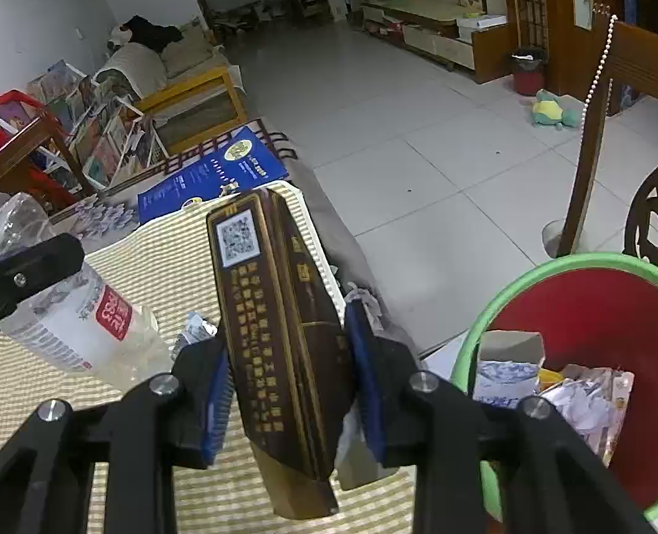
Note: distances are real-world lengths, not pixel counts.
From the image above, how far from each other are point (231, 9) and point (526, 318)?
597.3 cm

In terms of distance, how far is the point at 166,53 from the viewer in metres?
2.761

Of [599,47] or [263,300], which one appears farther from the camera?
[599,47]

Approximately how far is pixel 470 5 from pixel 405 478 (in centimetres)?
304.3

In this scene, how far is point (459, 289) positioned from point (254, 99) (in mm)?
2400

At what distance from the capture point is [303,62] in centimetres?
324.2

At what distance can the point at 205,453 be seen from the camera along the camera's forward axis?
69mm

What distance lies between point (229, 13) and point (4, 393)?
587.2 centimetres

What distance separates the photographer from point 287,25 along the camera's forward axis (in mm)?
4561

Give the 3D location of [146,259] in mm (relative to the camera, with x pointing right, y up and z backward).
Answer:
(-266, 5, -518)

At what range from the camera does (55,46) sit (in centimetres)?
143.9

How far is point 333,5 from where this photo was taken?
400.5 cm

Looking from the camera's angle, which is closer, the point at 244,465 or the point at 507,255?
the point at 244,465

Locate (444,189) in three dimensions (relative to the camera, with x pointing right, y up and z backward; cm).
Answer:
(51.1, 32.7, -160.2)

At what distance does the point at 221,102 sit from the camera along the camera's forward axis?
1.966m

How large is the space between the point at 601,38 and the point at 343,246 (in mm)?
2067

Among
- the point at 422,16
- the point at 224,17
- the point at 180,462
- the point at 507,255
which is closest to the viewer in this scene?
the point at 180,462

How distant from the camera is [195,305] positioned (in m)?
0.437

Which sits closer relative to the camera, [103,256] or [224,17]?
[103,256]

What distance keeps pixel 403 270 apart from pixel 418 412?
1.309 metres

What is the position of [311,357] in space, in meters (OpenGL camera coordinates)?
(-0.004, -0.024, -0.098)

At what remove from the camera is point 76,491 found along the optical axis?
56mm

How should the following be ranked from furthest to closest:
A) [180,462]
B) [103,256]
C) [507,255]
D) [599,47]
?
[599,47] → [507,255] → [103,256] → [180,462]
